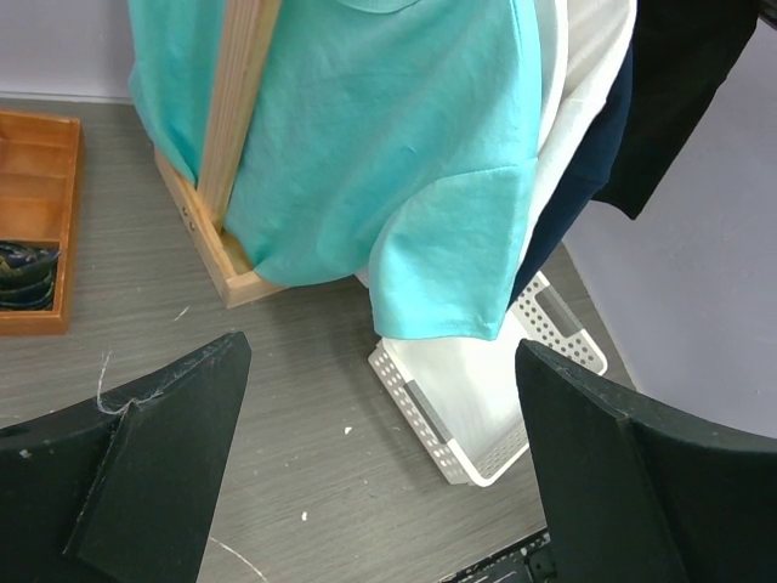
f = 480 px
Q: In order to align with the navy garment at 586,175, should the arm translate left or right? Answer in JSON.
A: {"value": "right"}
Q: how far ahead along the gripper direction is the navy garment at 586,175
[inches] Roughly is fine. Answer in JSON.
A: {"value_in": 8}
